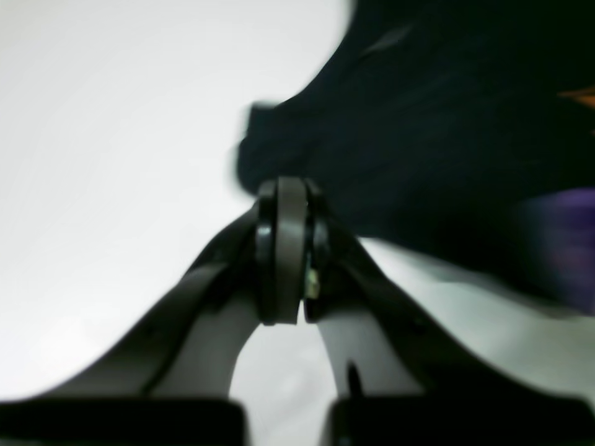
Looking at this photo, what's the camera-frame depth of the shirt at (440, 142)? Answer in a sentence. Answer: In camera coordinates, the shirt at (440, 142) has a depth of 0.254 meters.
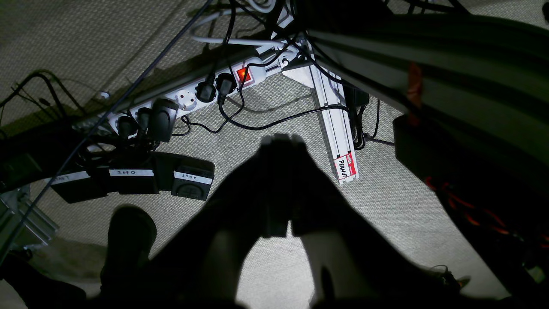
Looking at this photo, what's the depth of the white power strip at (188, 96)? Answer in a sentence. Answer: In camera coordinates, the white power strip at (188, 96) has a depth of 0.456 meters.
